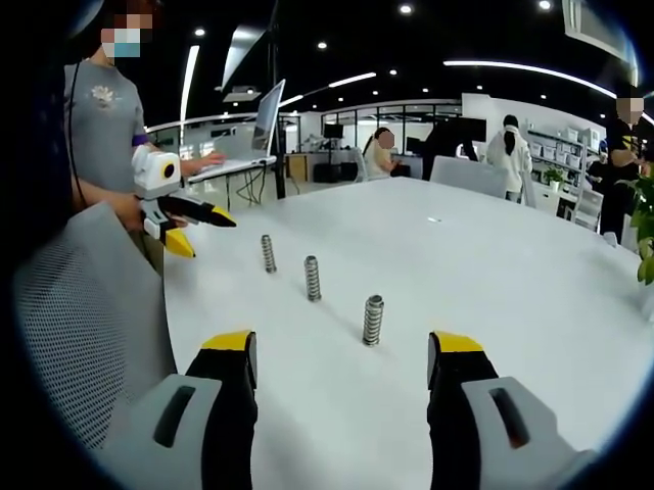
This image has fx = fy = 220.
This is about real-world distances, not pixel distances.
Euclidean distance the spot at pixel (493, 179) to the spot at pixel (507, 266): 894 millimeters
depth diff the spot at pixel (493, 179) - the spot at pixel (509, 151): -722 millimeters
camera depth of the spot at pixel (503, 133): 1652 millimeters
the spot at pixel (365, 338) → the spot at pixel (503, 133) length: 2704 millimeters
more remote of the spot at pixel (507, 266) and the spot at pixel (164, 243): The spot at pixel (507, 266)
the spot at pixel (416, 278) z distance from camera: 295 millimeters
